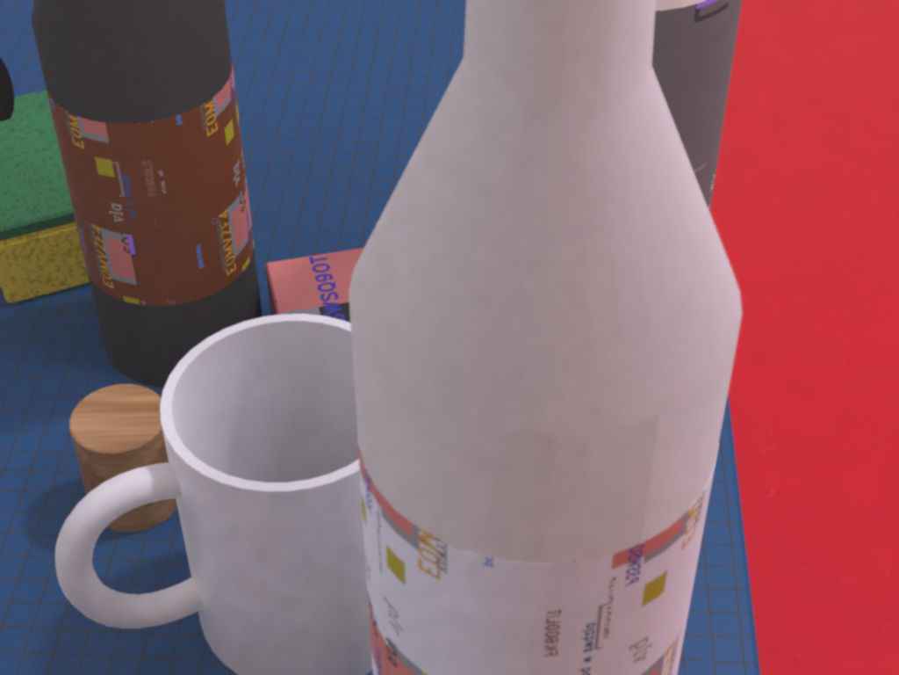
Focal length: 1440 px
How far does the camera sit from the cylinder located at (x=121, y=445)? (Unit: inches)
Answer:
17.8in
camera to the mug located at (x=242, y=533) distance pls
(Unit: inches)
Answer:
15.1in
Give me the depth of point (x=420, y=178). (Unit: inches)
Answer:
10.0in
